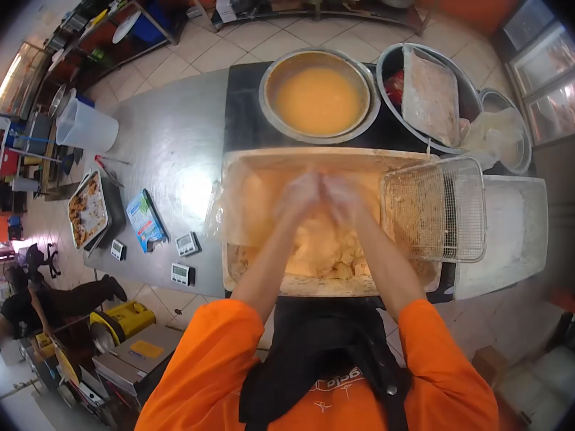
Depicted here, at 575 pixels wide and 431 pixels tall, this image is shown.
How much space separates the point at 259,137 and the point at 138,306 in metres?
1.860

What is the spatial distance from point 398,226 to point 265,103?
1.591 ft

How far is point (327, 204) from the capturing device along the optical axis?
505 millimetres

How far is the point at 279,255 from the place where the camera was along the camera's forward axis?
16.19 inches

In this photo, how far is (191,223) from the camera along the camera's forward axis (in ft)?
2.201

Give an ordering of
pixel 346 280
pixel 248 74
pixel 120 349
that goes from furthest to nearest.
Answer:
pixel 120 349, pixel 248 74, pixel 346 280

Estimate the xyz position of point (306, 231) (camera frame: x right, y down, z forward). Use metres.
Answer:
(0.048, 0.039, 0.549)

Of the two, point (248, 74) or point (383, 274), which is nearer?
point (383, 274)

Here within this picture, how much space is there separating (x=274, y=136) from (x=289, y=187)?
0.244 metres

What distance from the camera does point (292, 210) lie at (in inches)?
17.45

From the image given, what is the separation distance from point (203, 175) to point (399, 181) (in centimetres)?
59.6

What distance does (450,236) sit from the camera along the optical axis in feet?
1.384

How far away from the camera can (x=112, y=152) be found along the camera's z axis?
70.5 centimetres

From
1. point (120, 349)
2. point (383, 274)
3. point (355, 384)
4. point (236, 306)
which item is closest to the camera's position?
point (355, 384)

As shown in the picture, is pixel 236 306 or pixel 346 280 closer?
pixel 236 306

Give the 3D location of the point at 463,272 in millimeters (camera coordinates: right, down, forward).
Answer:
(568, 176, 529)

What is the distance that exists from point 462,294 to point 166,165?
101.9 centimetres

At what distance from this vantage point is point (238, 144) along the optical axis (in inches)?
25.78

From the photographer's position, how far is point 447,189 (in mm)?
427

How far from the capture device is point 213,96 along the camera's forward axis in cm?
66.1

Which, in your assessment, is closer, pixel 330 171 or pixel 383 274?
pixel 383 274

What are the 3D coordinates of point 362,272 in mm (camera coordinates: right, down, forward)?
(199, 151, 550)

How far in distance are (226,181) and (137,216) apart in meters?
0.429
